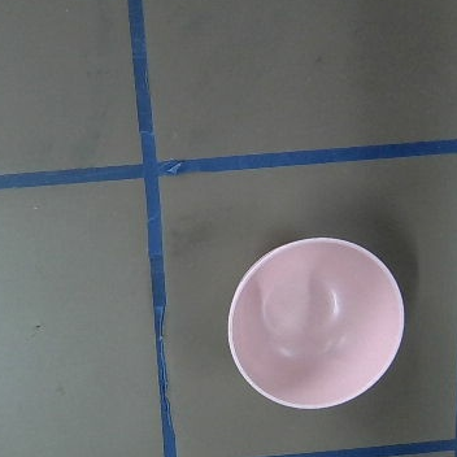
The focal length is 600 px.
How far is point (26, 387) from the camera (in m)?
0.463
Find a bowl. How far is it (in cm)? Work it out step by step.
Position in the image: (316, 318)
Edge pixels: (316, 238), (316, 408)
Apparent size = 408 - 238 = 170 px
Actual size ≈ 11.8 cm
Depth = focal length × actual size / apparent size = 600 × 11.8 / 170 = 41.6 cm
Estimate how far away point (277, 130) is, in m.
0.428
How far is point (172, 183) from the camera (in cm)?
43.3
